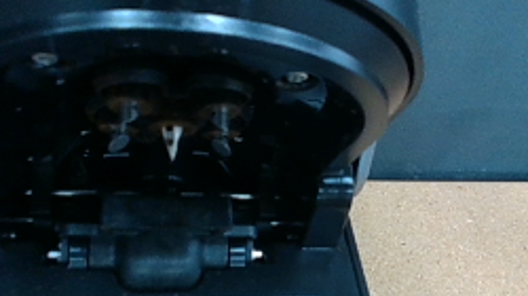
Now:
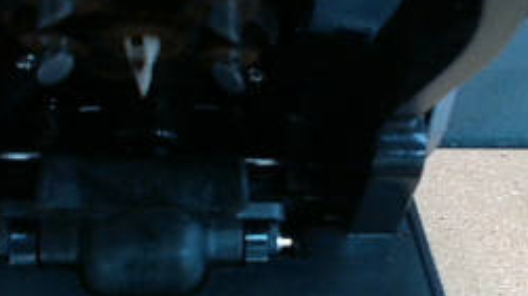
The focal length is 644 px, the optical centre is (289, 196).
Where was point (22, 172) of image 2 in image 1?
[69, 204]
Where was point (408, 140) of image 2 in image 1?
[340, 182]
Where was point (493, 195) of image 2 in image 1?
[450, 223]
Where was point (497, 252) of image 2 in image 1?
[452, 274]
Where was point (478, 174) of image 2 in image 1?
[437, 204]
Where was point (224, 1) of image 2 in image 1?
[221, 110]
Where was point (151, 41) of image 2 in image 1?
[177, 128]
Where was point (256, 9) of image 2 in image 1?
[238, 112]
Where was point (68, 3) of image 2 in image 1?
[136, 112]
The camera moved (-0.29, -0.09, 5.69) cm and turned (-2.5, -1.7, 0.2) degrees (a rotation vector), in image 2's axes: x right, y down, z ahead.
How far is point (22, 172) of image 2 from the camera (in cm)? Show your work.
Same point in image 1: (69, 204)
Lens distortion: small
Without the rotation = (69, 204) rotated by (2.5, 1.7, -0.2) degrees = (90, 177)
Shift in x = 90 − 22 = 68 px
Pixels from centre = 90 − 289 = -199 px
Depth = (focal length × move right − pixels from centre × move ahead) / shift = (644 × (-0.29) − (-199) × 5.69) / 68 = (-186.76 − (-1132.31)) / 68 = 945.55 / 68 = 13.9 cm
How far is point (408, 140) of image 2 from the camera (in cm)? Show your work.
Same point in image 1: (340, 182)
Lens distortion: small
Without the rotation = (340, 182) rotated by (2.5, 1.7, -0.2) degrees = (359, 154)
Shift in x = 359 − 408 = -49 px
Pixels from centre = 359 − 289 = 70 px
Depth = (focal length × move right − pixels from centre × move ahead) / shift = (644 × (-0.29) − 70 × 5.69) / (-49) = (-186.76 − 398.3) / (-49) = -585.06 / (-49) = 11.9 cm
